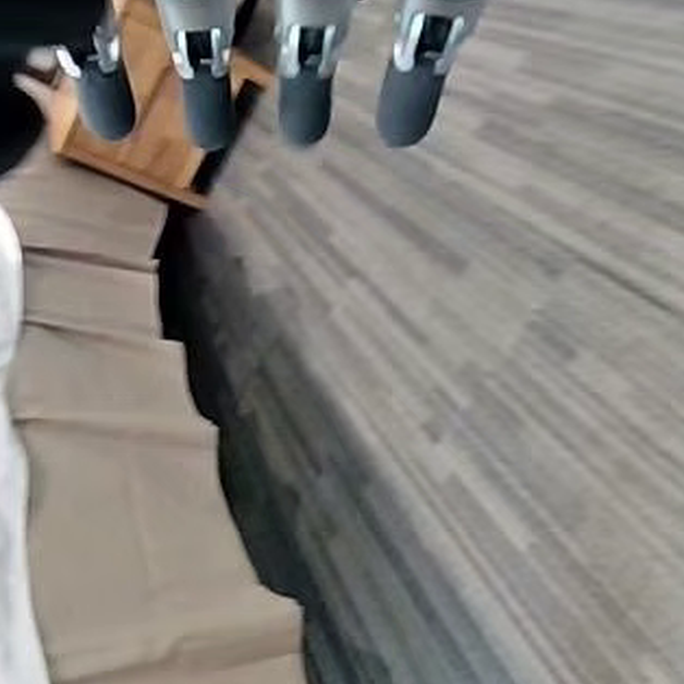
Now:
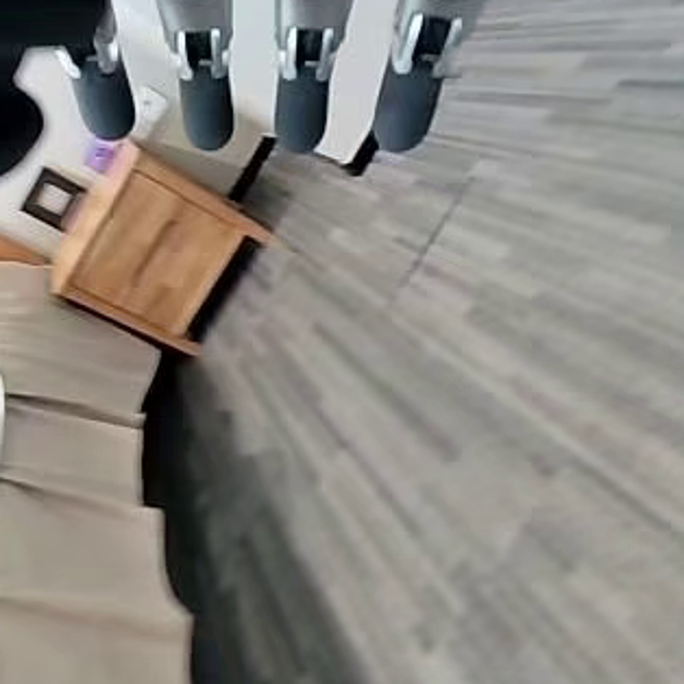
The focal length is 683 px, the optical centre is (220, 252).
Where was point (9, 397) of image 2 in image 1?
[26, 250]
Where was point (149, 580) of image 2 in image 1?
[177, 400]
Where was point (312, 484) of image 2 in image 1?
[324, 312]
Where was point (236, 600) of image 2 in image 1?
[256, 420]
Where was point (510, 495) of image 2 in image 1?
[517, 296]
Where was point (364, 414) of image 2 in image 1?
[373, 240]
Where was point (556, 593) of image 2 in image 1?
[560, 378]
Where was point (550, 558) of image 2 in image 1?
[554, 348]
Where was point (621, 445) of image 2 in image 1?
[628, 236]
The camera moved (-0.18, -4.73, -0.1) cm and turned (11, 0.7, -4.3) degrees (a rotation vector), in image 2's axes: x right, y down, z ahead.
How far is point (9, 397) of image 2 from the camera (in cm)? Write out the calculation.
Match in image 1: (26, 250)
Lens distortion: small
With the camera's turn undone = (26, 250) rotated by (-11, -0.7, 4.3) degrees = (9, 367)
Parallax in y = 367 − 397 = -30 px
Pixels from centre = 367 − 252 = 115 px
Depth = (focal length × move down − pixels from centre × move ahead) ÷ parallax = (683 × (-4.73) − 115 × (-0.1)) ÷ (-30) = (-3230.59 − (-11.5)) ÷ (-30) = -3219.09 ÷ (-30) = 107.3 cm
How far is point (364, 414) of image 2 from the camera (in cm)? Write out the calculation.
Match in image 1: (373, 240)
Lens distortion: small
With the camera's turn undone = (373, 240) rotated by (-11, -0.7, 4.3) degrees = (362, 384)
Parallax in y = 384 − 414 = -30 px
Pixels from centre = 384 − 252 = 132 px
Depth = (focal length × move down − pixels from centre × move ahead) ÷ parallax = (683 × (-4.73) − 132 × (-0.1)) ÷ (-30) = (-3230.59 − (-13.2)) ÷ (-30) = -3217.39 ÷ (-30) = 107.2 cm
